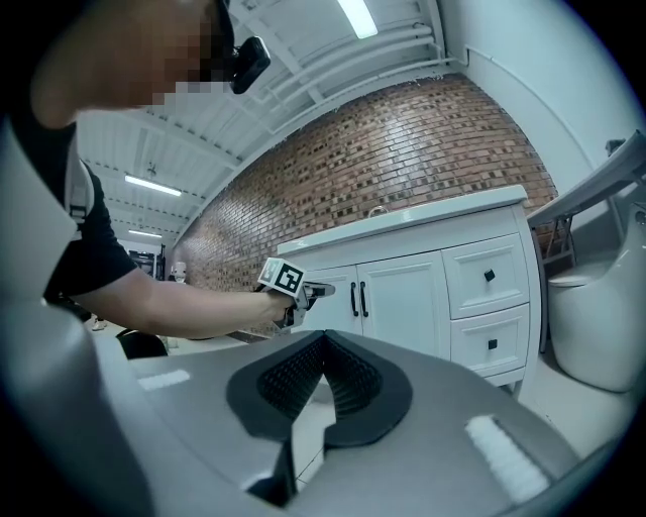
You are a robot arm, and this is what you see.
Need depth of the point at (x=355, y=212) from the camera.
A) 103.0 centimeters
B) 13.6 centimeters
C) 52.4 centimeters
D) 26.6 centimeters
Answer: A) 103.0 centimeters
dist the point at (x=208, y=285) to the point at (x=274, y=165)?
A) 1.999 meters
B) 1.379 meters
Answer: A) 1.999 meters
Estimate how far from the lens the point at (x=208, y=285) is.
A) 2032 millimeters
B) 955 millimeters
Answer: A) 2032 millimeters
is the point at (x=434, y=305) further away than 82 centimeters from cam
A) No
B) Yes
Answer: A) No
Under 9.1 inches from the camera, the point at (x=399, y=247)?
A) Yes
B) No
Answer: B) No
